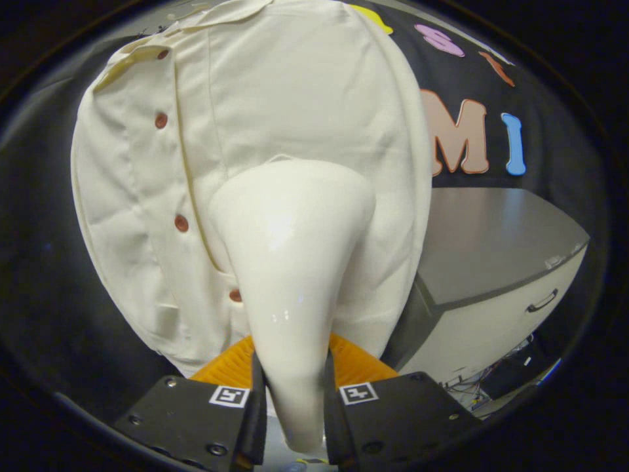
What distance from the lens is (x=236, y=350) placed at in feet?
0.333

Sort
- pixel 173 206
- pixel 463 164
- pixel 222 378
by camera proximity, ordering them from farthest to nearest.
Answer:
pixel 463 164 → pixel 173 206 → pixel 222 378

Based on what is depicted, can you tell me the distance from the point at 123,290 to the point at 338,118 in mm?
320

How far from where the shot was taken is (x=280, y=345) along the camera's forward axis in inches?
3.66

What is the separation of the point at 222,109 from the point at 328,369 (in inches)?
8.28

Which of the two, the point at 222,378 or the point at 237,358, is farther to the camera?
the point at 237,358

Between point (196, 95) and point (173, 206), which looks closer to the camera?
point (196, 95)

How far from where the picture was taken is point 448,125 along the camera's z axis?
18.14 inches

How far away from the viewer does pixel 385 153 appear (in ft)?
0.507

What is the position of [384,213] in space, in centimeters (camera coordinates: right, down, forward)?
(6.0, -2.2, 17.3)

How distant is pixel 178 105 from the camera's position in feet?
0.384

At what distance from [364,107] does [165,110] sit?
6.74 inches

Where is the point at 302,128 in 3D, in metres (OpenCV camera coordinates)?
(-0.007, -0.093, 0.139)

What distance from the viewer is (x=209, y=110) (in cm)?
12.4

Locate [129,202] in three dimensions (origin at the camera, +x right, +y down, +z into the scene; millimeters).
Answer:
(-187, -42, 150)

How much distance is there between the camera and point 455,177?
1.850 ft

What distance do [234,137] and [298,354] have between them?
0.563 feet

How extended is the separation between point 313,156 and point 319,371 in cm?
16.3

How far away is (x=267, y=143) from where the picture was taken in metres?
0.142

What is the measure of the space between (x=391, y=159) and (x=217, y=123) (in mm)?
144

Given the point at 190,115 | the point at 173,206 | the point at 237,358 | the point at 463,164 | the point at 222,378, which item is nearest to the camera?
the point at 222,378

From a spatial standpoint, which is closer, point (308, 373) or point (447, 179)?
point (308, 373)

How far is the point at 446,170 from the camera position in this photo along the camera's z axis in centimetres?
55.2
